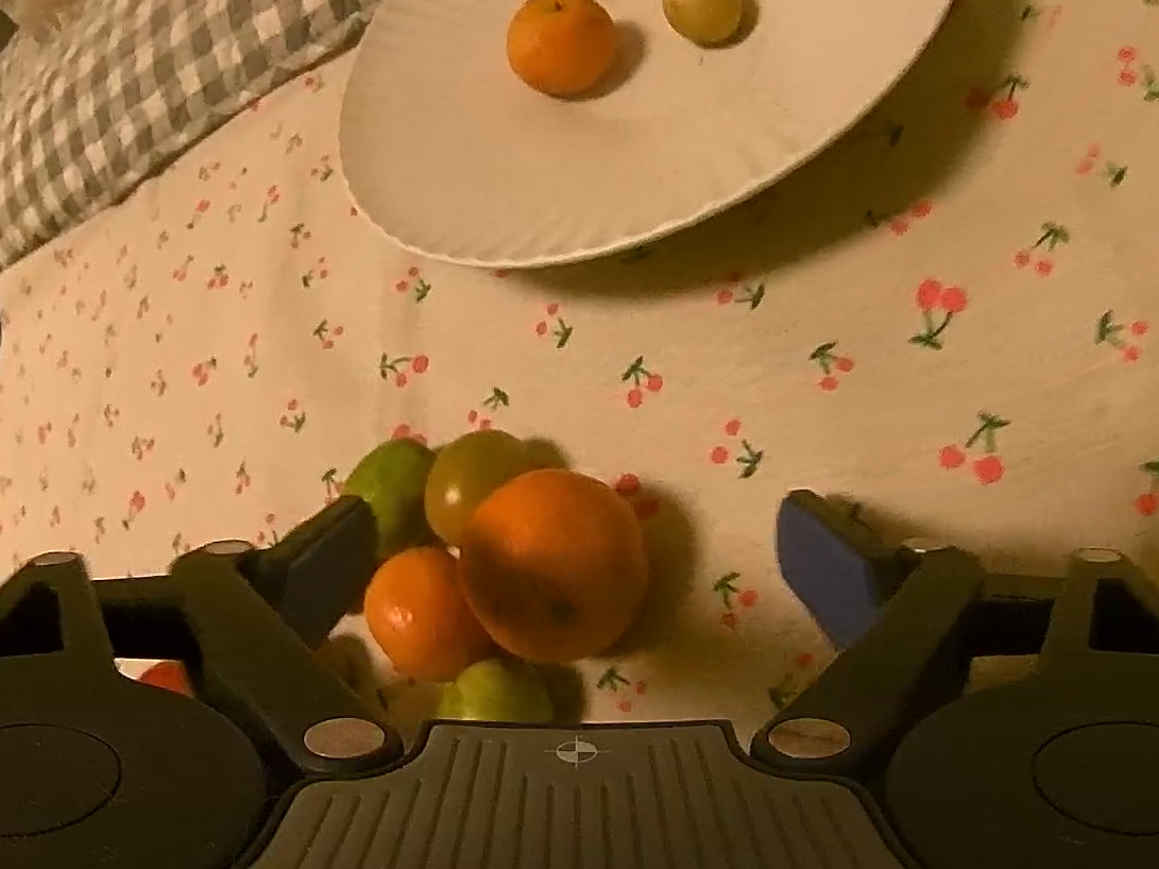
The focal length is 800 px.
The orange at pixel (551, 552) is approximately 40 millimeters in width.
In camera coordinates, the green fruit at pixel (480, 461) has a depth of 190 millimeters.
